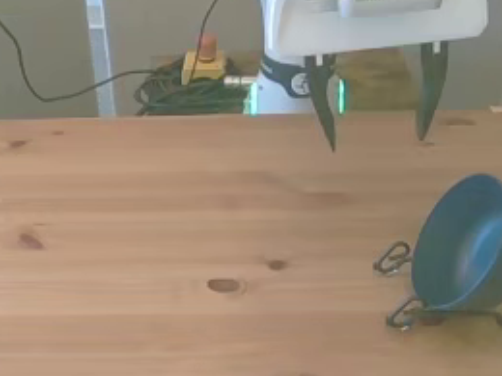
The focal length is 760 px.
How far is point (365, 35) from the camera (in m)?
0.683
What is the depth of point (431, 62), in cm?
70.0
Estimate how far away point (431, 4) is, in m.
0.673
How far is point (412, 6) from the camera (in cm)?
67.4
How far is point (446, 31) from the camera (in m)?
0.682
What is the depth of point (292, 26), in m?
0.679
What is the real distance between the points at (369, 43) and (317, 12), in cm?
5.6
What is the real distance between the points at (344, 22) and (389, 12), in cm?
4.0
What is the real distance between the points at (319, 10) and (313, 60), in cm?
4.8
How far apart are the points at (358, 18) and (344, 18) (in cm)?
1.2
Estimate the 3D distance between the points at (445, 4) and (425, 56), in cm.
5.0
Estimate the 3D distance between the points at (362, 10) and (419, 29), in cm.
5.6
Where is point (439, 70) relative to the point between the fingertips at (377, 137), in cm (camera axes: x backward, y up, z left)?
3.7, 6.1, -4.8
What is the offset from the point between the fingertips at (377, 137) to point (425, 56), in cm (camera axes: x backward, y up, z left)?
4.2, 7.3, -3.4
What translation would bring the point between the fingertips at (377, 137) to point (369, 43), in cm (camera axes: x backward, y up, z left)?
5.3, 8.3, 2.0
